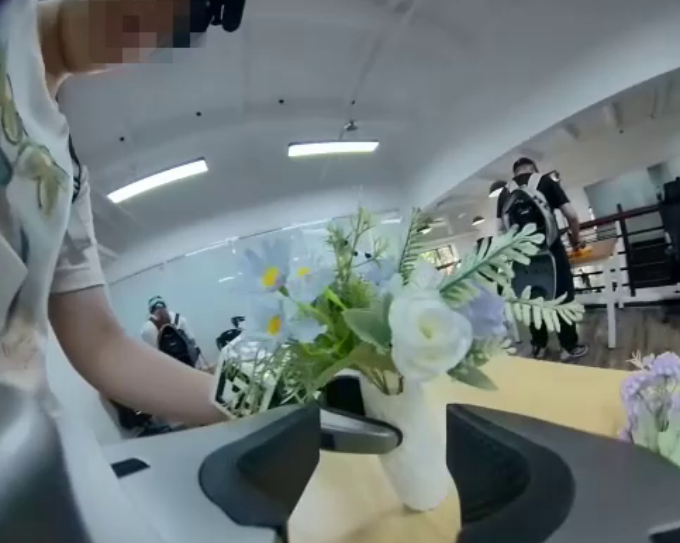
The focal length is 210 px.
1. what depth is the spot at pixel [225, 232] at
Answer in centimeters.
around 359 cm
2. Can you tell me whether the spot at pixel [461, 173] or the spot at pixel [376, 182] is closer to the camera?
the spot at pixel [461, 173]
3. Work out how far the spot at pixel [224, 290] is from the camera's viewpoint. Answer in centimeters.
around 337 cm
